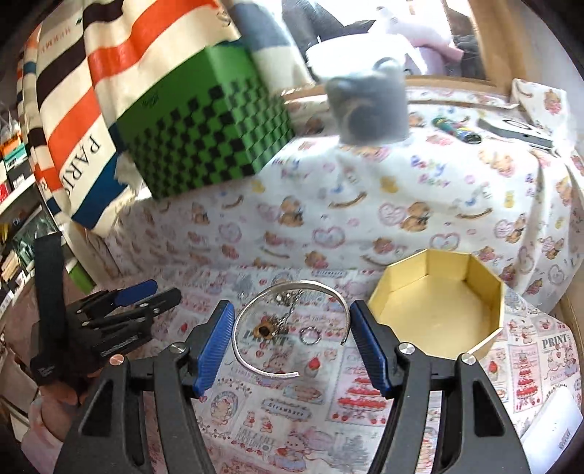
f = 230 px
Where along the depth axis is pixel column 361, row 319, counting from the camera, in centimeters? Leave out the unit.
9.6
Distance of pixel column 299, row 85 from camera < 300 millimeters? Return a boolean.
True
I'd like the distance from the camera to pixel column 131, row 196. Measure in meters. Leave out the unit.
0.347
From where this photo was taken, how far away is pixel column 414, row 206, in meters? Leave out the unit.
0.189
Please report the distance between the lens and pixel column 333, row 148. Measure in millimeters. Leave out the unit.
189
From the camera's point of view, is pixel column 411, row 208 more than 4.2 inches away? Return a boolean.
True
